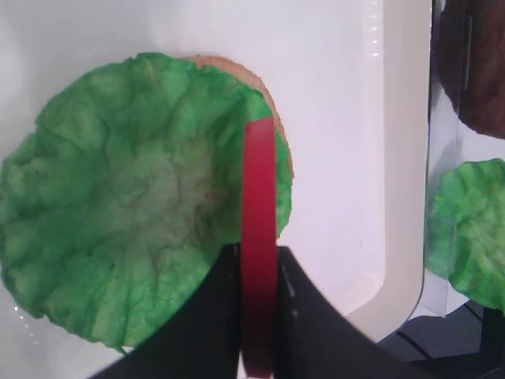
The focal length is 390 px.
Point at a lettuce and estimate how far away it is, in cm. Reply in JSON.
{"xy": [126, 214], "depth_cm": 14.9}
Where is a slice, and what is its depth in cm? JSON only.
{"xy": [259, 197], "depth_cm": 9.4}
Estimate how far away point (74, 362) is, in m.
0.18
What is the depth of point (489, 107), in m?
0.20
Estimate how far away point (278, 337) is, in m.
0.09
